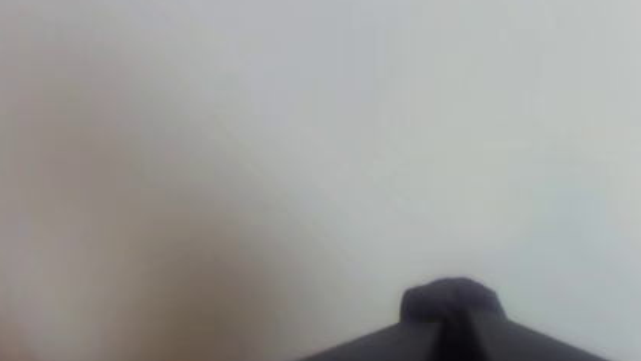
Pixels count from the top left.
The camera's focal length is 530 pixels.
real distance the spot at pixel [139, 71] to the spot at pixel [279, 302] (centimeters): 29.6
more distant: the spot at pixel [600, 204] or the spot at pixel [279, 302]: spot at pixel [279, 302]
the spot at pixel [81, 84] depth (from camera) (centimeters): 58.9
